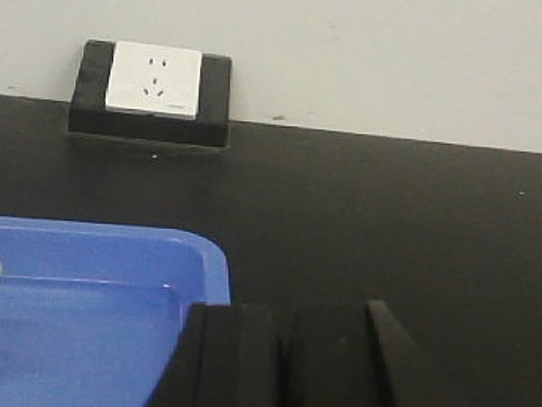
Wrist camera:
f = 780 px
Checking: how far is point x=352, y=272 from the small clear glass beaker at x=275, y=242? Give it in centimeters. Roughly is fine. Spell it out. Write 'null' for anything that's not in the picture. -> null
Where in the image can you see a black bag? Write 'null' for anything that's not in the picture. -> null
